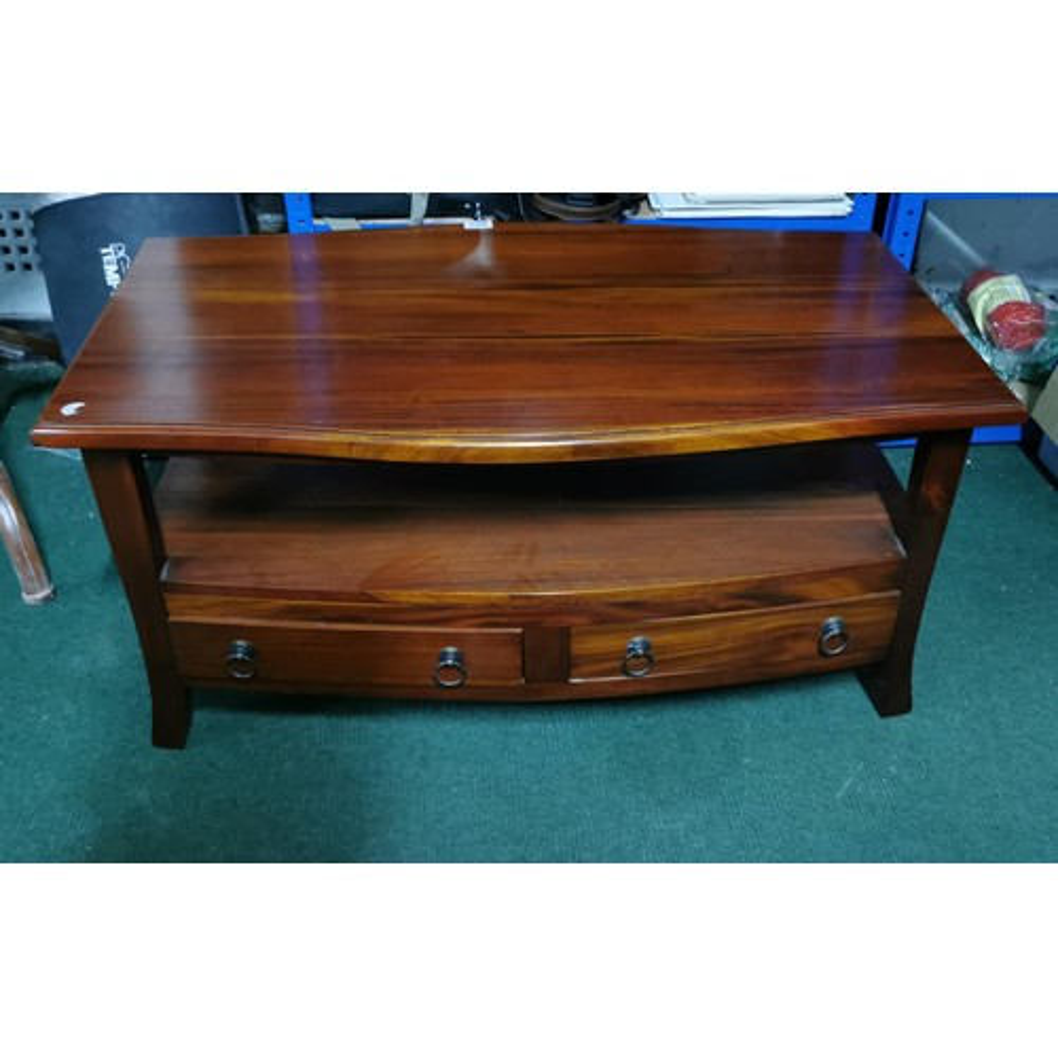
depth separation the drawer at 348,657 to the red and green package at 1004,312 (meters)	0.58
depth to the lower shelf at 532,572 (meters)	1.92
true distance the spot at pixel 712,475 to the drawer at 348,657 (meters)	0.51
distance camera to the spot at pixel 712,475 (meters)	2.09
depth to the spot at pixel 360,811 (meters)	2.02
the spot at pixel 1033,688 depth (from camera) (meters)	2.18
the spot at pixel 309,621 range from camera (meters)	1.94
